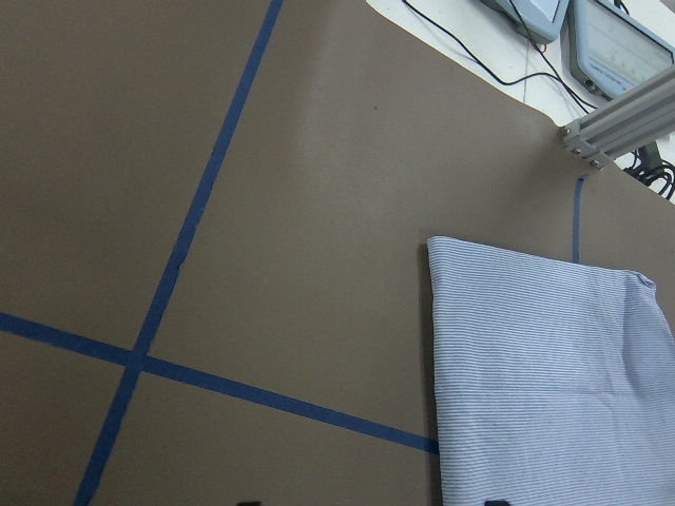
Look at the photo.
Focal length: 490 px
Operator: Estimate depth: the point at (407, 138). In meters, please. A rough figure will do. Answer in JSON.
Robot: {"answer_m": 0.48}
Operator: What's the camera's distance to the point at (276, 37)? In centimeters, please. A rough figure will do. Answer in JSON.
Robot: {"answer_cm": 44}
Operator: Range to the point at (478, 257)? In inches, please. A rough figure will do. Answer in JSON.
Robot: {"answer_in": 19}
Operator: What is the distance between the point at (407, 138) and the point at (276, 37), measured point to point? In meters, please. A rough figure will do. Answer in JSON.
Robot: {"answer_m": 0.15}
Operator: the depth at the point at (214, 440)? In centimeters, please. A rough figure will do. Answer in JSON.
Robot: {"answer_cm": 32}
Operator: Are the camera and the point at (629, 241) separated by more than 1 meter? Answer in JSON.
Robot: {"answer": false}
